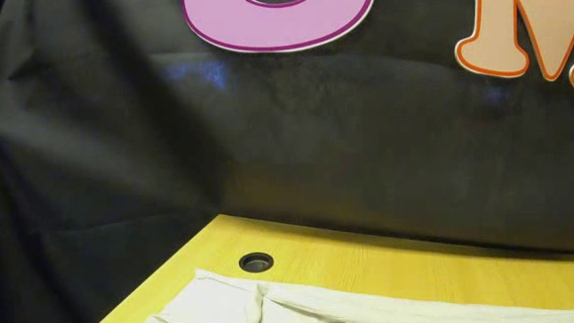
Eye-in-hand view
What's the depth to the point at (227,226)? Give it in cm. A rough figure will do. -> 57 centimetres.
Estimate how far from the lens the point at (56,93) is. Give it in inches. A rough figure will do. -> Depth: 18 inches.
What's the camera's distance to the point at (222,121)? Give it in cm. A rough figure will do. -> Its depth is about 47 centimetres.
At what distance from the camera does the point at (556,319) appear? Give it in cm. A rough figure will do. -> 25 centimetres, roughly.
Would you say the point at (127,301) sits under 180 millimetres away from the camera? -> no
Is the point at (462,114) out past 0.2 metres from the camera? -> yes
